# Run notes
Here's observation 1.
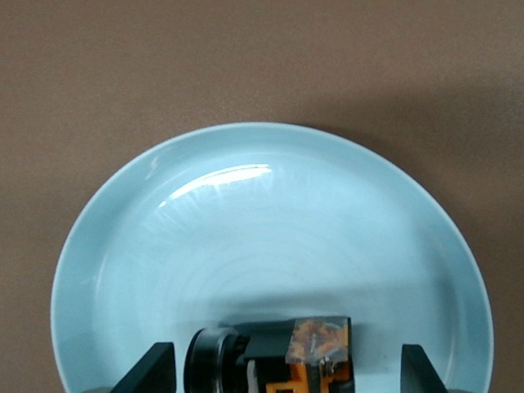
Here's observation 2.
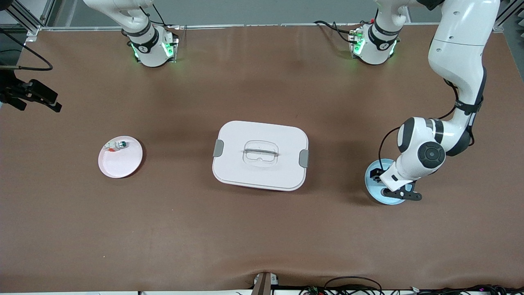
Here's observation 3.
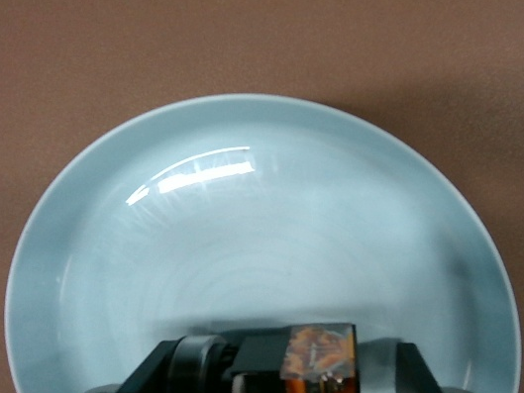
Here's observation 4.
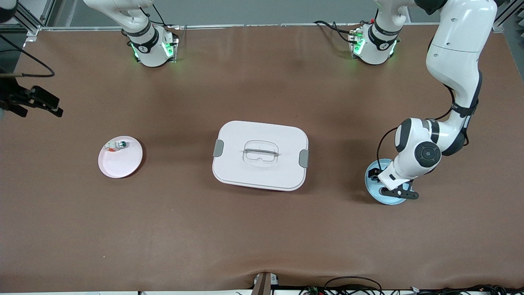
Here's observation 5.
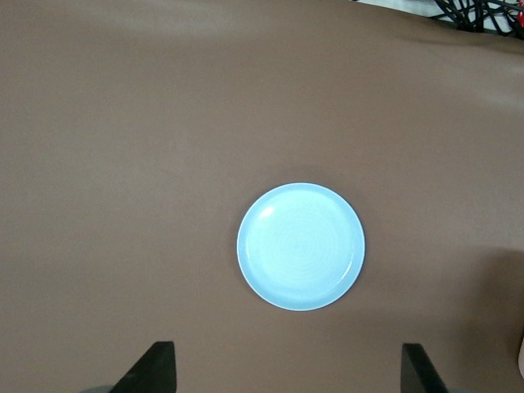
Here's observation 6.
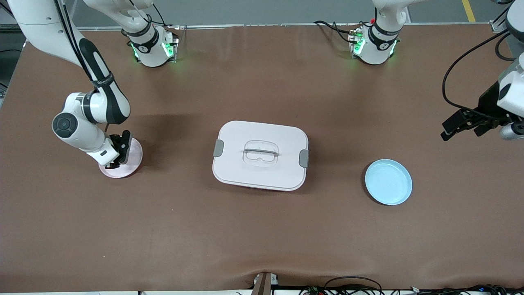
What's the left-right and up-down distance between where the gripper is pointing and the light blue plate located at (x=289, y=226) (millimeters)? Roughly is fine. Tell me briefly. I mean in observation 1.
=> Jog 1 mm right and 59 mm up.
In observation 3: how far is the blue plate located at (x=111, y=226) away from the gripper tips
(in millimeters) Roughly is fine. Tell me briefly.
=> About 91 mm.
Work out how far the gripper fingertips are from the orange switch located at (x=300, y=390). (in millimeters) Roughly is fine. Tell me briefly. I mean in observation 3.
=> approx 47 mm
